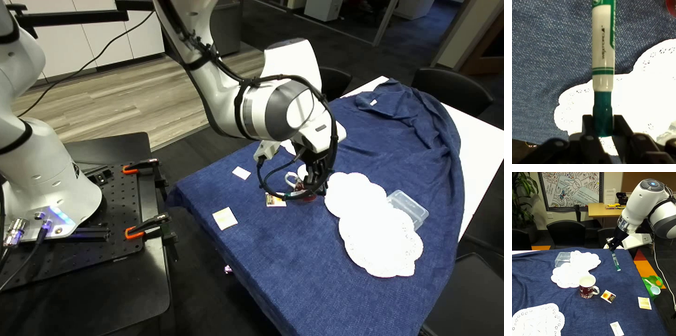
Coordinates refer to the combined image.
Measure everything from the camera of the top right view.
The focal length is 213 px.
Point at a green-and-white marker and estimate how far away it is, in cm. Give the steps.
Pixel: (603, 43)
Endpoints: (591, 68), (614, 68)
Size in pixels = 614 - 591 = 23 px
True size ≈ 1.7 cm
Depth = focal length × true size / size in pixels = 213 × 1.7 / 23 = 15.7 cm
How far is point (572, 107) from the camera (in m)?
0.47
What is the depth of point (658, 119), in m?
0.47
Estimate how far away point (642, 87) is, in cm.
43.1
